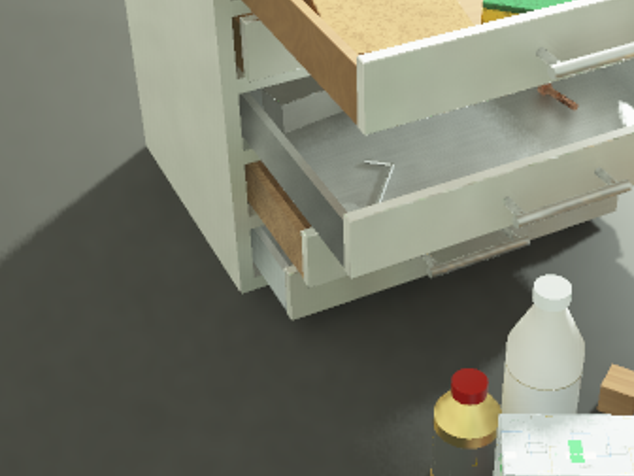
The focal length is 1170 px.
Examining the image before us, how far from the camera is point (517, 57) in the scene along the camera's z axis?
88.2 centimetres

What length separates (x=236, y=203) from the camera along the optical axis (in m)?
1.171

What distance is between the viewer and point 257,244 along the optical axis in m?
1.224

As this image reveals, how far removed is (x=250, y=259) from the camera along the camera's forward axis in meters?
1.220

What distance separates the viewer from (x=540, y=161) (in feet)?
3.282

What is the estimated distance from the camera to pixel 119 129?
1.502 meters

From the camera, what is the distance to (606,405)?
3.551 feet
